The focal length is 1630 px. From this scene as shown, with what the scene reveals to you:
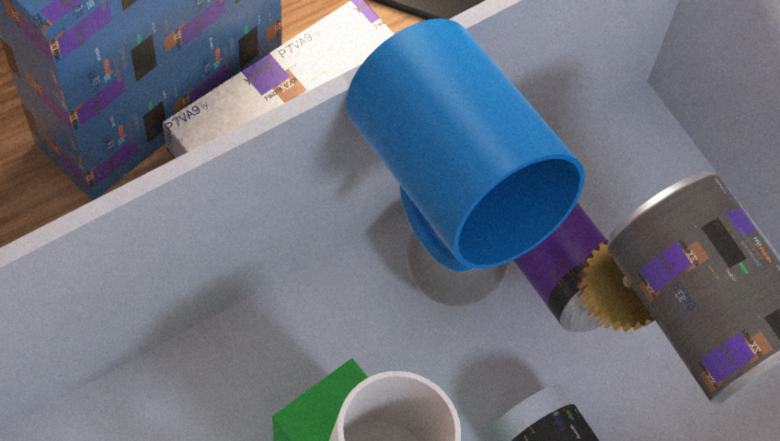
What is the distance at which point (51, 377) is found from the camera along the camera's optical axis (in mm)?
994

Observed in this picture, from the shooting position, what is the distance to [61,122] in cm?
100.8

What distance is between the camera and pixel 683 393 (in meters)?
1.053

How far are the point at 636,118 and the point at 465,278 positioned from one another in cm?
20.1

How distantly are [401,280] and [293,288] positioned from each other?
0.071 metres

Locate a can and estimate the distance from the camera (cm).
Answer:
(705,283), 86.1 cm

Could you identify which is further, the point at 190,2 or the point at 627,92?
the point at 627,92

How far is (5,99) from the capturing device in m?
1.121

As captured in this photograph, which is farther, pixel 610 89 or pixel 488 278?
pixel 610 89

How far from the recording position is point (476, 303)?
1.046 m

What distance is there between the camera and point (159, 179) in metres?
0.859

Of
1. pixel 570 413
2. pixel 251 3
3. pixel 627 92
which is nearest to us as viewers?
pixel 570 413

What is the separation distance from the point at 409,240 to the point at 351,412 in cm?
16.7

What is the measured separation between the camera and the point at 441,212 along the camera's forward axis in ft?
2.749

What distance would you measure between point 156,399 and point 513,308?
0.239m

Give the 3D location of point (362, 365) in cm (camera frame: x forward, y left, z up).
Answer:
(105.1, 1.7, -9.3)

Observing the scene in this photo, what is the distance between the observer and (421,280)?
1033mm

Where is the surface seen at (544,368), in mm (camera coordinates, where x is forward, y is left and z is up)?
(1056, -100, -96)
